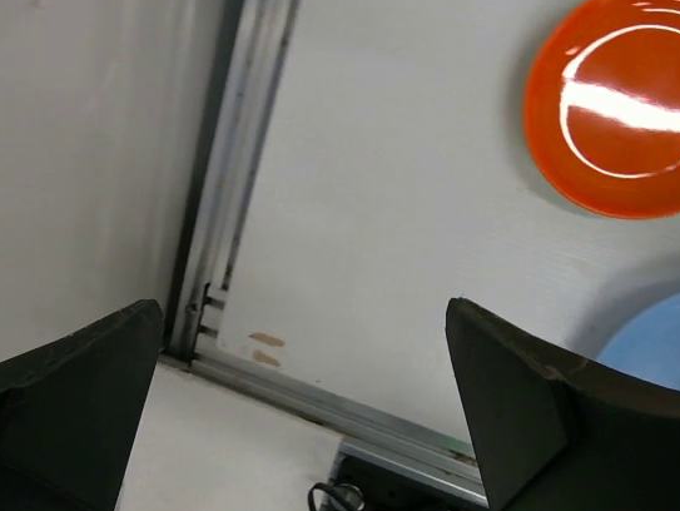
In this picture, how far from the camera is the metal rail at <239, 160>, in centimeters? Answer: 42 cm
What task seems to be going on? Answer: The open gripper may be about to pick up or move dishes, but the exact task isn't clear.
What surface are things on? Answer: They are on a flat, white surface with metal edging.
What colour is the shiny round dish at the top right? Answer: Orange-red
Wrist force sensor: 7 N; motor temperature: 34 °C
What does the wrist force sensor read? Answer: The wrist force sensor reads 7 N.
